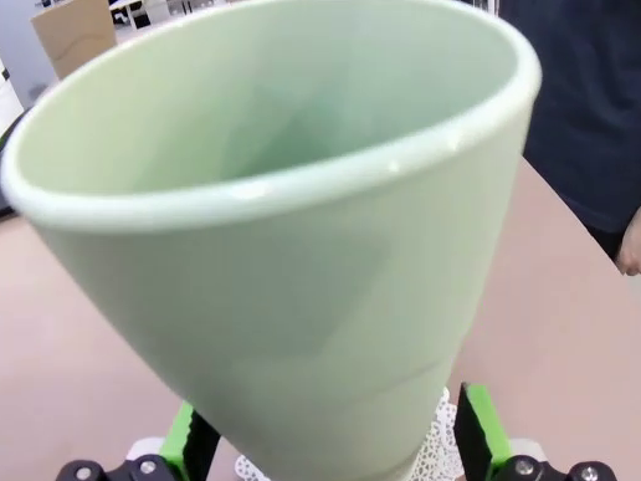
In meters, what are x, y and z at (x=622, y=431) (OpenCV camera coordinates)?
(0.137, 0.083, 0.154)

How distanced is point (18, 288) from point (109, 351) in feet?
0.402

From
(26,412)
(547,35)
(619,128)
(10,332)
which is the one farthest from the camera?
(547,35)

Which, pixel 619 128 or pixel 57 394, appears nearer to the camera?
pixel 57 394

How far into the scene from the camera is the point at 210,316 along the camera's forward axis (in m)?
0.060

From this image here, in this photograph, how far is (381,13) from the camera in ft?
0.307

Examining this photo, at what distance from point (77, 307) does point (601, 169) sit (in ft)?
1.754

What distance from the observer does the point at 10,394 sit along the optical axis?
20.8cm

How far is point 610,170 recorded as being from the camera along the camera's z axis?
1.430 ft

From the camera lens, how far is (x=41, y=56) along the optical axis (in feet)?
10.907

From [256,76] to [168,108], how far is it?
24mm

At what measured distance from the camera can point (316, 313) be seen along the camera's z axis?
0.197ft

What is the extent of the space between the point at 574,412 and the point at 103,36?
0.494 meters

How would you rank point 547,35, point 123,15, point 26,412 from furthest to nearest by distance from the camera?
point 123,15 > point 547,35 > point 26,412

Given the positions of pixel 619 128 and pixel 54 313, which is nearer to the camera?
pixel 54 313

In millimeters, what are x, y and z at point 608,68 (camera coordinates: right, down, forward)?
(310, -190, 386)

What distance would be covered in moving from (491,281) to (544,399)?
0.074 metres

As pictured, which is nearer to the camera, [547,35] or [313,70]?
[313,70]

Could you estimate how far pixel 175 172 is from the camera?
0.351 ft

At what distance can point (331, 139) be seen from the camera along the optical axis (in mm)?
119

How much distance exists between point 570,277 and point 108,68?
240mm

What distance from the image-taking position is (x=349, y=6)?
9.6 cm

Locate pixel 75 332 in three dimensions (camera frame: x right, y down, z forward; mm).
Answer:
(-150, 54, 240)
